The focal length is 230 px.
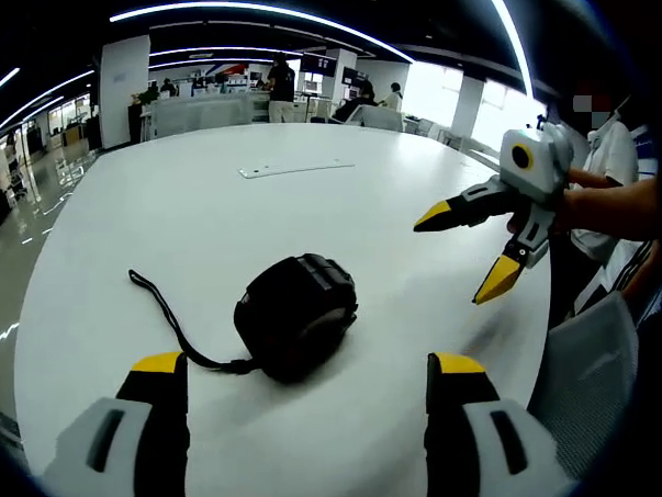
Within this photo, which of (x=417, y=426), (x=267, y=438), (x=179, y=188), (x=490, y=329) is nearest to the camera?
(x=267, y=438)

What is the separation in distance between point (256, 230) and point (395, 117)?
165.8cm

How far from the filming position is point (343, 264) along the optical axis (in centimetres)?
27.7

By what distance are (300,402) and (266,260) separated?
6.32 inches

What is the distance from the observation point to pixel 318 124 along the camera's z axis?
1.084m

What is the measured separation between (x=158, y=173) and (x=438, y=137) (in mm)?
5957

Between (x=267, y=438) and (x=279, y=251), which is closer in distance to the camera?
(x=267, y=438)

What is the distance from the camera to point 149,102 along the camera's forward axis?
1899 millimetres

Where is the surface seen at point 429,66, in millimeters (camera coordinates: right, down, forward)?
(2706, -4790, 4285)

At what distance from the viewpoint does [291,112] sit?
8.683 ft

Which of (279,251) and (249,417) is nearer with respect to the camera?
(249,417)

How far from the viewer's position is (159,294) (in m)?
0.182

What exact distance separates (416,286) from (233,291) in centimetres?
21.0

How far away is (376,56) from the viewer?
197.65 inches

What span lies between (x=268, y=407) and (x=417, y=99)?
22.268 ft

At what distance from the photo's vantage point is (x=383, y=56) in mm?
4851

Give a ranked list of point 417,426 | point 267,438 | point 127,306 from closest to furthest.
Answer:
1. point 267,438
2. point 417,426
3. point 127,306

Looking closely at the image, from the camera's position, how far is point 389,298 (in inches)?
9.72

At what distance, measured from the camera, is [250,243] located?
0.906ft

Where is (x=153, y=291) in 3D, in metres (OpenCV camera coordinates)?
(-0.180, 0.044, 0.182)

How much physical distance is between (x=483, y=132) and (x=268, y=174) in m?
5.655

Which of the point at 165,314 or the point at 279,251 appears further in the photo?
the point at 279,251

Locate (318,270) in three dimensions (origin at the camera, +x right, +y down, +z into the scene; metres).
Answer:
(-0.008, 0.014, 0.145)
